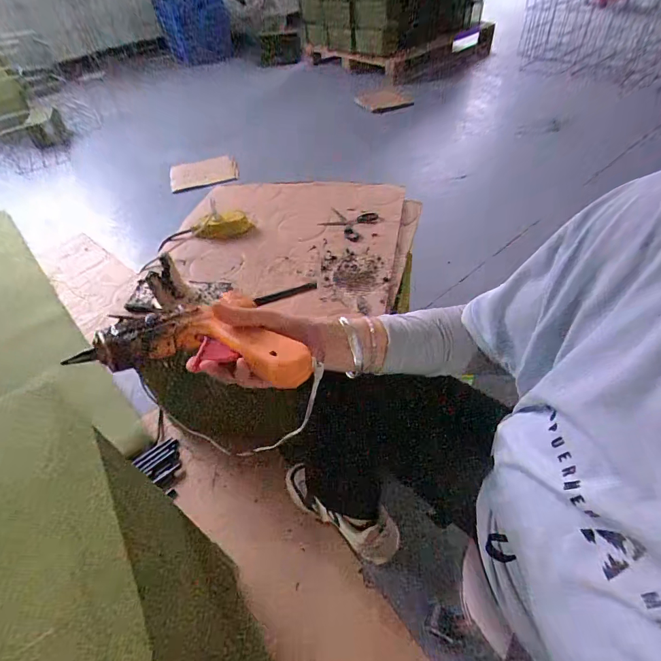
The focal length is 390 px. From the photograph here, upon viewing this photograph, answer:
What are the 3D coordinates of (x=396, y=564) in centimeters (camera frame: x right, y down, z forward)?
(11.9, 42.6, 70.4)

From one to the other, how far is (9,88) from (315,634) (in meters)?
2.647

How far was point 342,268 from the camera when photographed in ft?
2.668

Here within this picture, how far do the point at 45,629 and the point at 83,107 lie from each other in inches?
103.92

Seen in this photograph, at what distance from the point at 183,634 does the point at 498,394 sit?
2.200ft

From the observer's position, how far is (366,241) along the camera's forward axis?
0.859 metres

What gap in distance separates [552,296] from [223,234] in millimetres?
790

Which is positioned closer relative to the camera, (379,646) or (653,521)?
(653,521)

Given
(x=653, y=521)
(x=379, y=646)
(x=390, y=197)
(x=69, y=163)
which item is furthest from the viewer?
(x=69, y=163)

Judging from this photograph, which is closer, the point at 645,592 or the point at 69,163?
the point at 645,592

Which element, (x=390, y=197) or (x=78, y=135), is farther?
(x=78, y=135)

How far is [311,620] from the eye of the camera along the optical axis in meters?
0.700

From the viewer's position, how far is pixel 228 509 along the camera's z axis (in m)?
0.814

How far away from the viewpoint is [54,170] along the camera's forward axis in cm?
205.4

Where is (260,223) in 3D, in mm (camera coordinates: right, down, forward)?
(-178, -271, 980)

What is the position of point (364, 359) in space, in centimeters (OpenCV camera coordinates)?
(3.8, 3.2, 42.5)

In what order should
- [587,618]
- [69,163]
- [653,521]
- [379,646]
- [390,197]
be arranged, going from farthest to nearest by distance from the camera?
[69,163] → [390,197] → [379,646] → [587,618] → [653,521]

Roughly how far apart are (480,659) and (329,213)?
89.7 centimetres

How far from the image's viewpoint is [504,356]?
1.338 feet

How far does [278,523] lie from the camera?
2.642ft

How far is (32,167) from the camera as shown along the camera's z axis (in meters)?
2.007

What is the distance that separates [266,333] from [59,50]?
8.651ft

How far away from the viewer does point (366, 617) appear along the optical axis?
695mm
